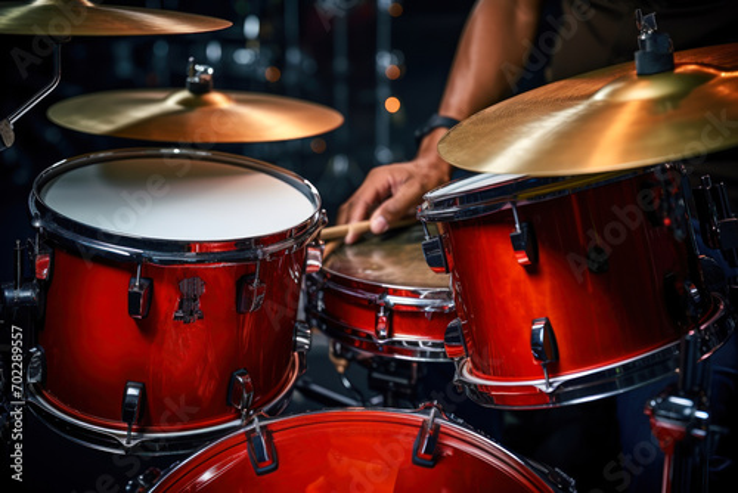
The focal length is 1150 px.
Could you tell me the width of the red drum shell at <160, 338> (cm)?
Approximately 34.2 cm.
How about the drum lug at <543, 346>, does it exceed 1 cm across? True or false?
True
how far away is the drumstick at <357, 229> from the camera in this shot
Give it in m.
Roughly 1.522 m from the viewpoint.
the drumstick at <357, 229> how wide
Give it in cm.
That'd be about 1.4 cm.
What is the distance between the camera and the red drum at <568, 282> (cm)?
I'd say 108.7 cm.
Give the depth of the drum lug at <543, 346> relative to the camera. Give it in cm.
Depth: 109.4 cm.
